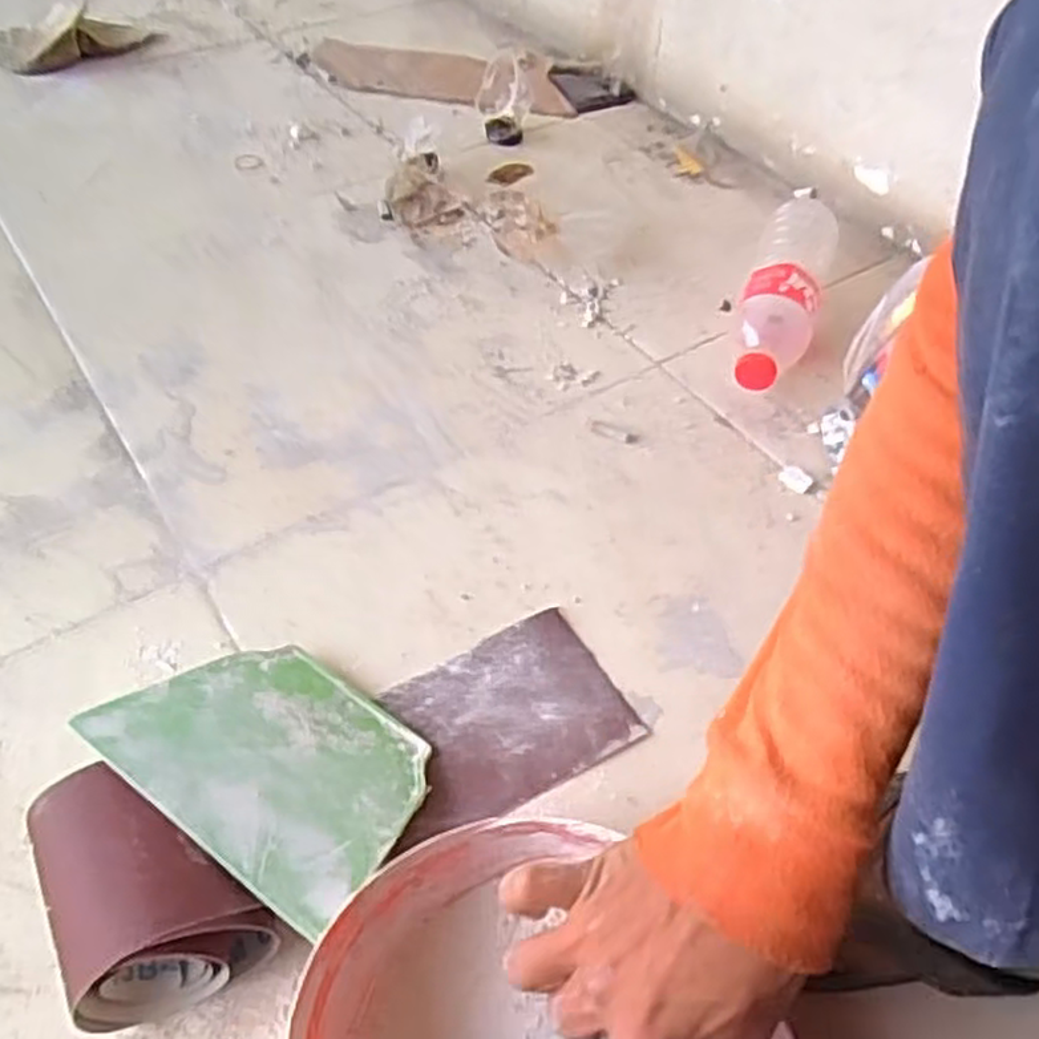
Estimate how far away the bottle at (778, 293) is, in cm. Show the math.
Endpoints: (809, 194), (754, 392)
Actual size ≈ 17.5 cm
Size in pixels = √((809 - 754)² + (392 - 194)²) = 205 px
Focal length ≈ 900 px
Depth = focal length × actual size / size in pixels = 900 × 17.5 / 205 = 76.8 cm
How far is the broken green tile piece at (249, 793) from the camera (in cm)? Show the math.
Endpoints: (74, 715), (324, 931)
Actual size ≈ 17.6 cm
Size in pixels = √((324 - 74)² + (931 - 715)²) = 330 px
Depth = focal length × actual size / size in pixels = 900 × 17.6 / 330 = 48.0 cm
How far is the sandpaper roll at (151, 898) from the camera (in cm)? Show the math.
Endpoints: (99, 762), (161, 1021)
Actual size ≈ 12.9 cm
Size in pixels = √((161 - 99)² + (1021 - 762)²) = 266 px
Depth = focal length × actual size / size in pixels = 900 × 12.9 / 266 = 43.6 cm
